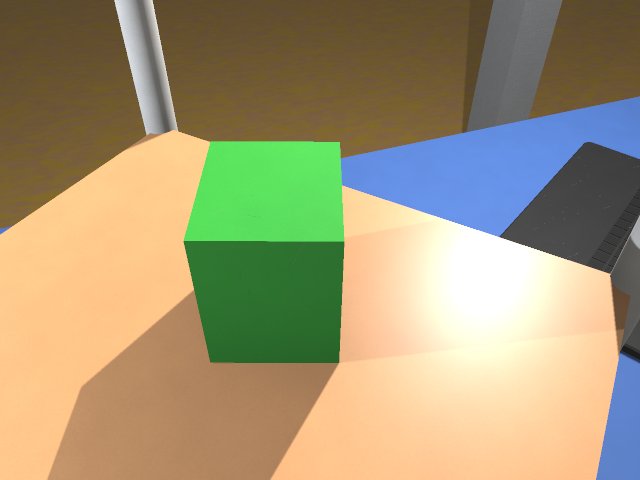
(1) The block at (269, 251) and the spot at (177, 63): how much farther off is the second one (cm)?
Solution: 236.1 cm
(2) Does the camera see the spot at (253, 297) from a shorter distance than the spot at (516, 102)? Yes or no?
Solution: yes
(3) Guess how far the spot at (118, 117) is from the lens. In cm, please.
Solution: 217.6 cm
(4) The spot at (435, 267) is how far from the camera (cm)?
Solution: 24.9 cm
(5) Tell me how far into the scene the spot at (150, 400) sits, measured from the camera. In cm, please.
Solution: 19.9 cm
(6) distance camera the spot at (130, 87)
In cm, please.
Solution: 236.0 cm
